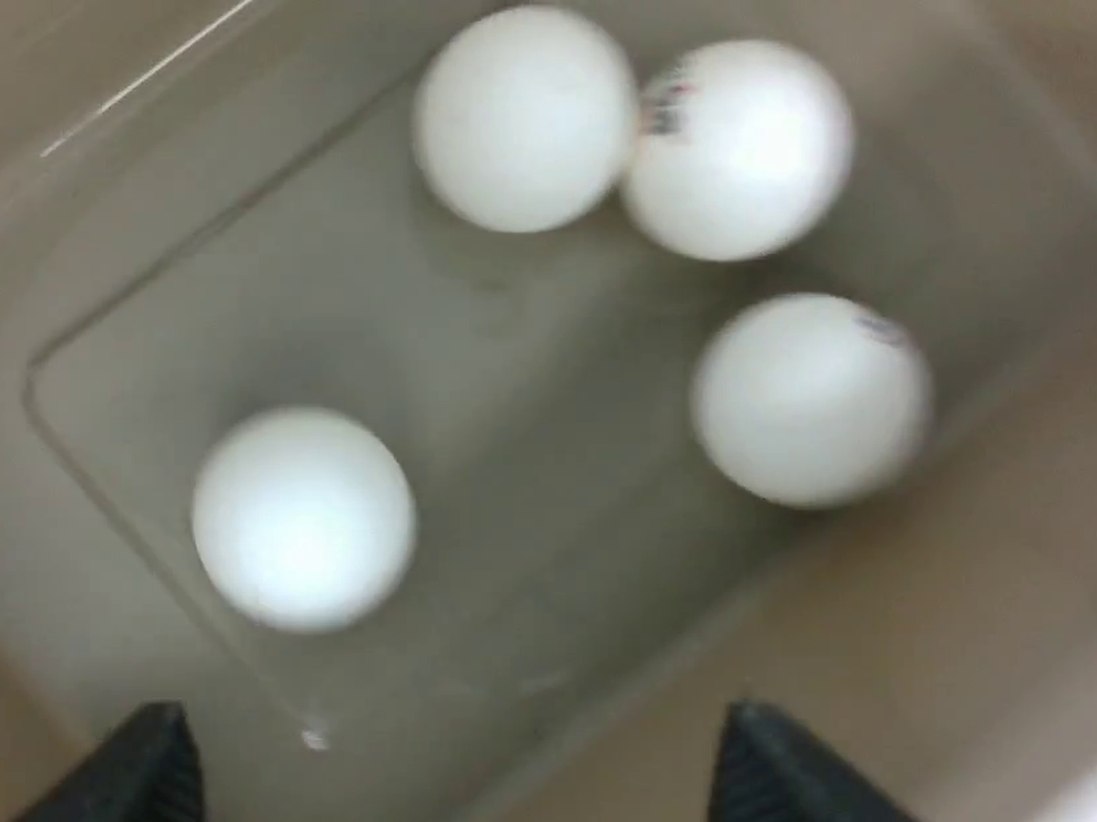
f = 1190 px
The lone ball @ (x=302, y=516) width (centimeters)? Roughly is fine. 4
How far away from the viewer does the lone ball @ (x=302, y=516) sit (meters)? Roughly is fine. 0.20
